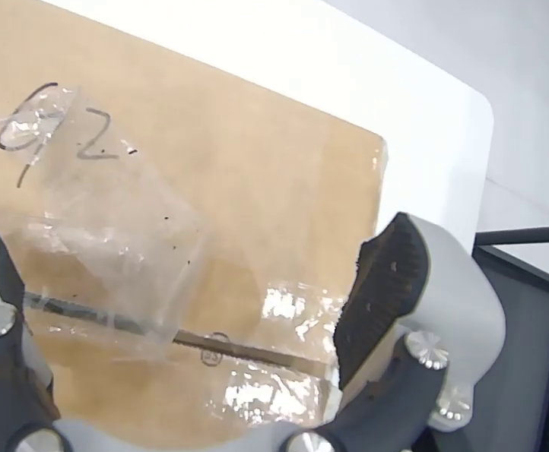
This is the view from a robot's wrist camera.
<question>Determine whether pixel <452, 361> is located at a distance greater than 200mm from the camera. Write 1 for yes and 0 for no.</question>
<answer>0</answer>
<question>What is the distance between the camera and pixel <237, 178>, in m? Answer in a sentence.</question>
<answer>The distance from the camera to pixel <237, 178> is 0.169m.</answer>
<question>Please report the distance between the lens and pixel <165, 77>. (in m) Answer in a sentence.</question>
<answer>The z-distance from the camera to pixel <165, 77> is 0.156m.</answer>
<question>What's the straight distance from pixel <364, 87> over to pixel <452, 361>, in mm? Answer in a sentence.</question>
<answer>The 3D distance between pixel <364, 87> and pixel <452, 361> comes to 382mm.</answer>
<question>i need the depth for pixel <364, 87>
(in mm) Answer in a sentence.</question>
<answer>Along the camera's viewing axis, pixel <364, 87> is 414mm out.</answer>
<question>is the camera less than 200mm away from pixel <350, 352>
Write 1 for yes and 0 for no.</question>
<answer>1</answer>
